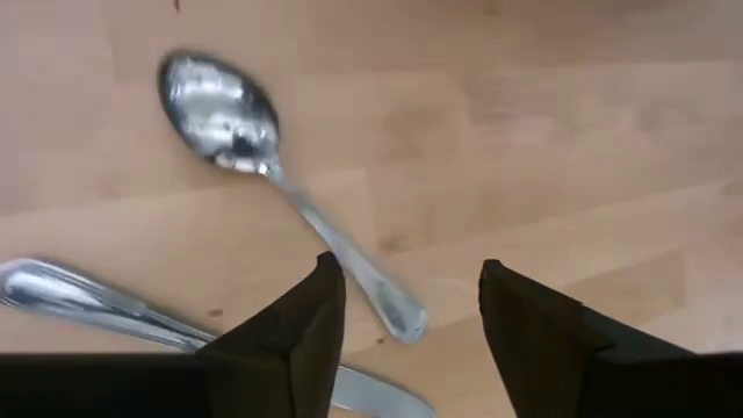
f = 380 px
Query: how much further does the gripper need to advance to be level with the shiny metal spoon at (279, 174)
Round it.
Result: 7 centimeters
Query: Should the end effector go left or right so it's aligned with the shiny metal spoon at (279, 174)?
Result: left
